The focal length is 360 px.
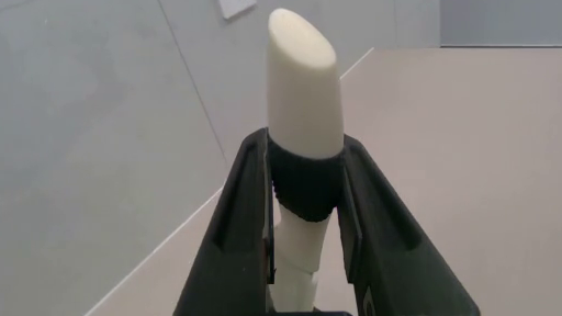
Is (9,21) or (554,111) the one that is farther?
(554,111)

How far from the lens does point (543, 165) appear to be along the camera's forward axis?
0.534 meters

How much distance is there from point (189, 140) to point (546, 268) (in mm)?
507

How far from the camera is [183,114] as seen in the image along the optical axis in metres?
0.561

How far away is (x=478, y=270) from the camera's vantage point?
1.348ft

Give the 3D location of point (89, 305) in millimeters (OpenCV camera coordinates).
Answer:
(-275, 212, 498)

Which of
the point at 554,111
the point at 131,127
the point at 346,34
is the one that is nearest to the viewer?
the point at 131,127

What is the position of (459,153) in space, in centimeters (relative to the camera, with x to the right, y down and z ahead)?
(29.8, -0.8, 59.8)

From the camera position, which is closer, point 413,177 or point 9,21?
point 9,21

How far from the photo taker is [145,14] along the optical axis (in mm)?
478

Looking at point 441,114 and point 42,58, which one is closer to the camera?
point 42,58

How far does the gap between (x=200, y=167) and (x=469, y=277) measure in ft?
1.404

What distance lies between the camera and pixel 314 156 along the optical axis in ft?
0.304

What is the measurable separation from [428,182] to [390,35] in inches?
28.45

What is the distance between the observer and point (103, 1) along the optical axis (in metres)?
0.432

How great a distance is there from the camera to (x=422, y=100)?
77.2 cm

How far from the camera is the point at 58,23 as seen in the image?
40.0 cm

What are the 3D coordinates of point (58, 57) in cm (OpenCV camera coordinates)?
(-25.8, -11.6, 40.6)

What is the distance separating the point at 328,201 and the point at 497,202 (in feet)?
1.602

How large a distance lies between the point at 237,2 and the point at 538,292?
57.7 centimetres

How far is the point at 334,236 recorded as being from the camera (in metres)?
0.507

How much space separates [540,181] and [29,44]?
2.215 feet

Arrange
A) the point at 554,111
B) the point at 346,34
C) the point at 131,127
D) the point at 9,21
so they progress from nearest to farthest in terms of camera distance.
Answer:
the point at 9,21, the point at 131,127, the point at 554,111, the point at 346,34
